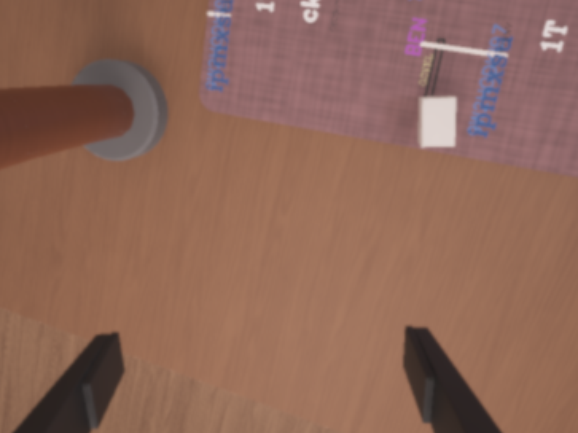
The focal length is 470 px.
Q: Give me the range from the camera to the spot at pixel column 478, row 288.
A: 16.1 inches
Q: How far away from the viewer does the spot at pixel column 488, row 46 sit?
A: 13.9 inches
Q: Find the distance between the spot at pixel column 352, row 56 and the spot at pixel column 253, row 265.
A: 8.2 inches
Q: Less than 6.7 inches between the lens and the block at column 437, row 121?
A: no
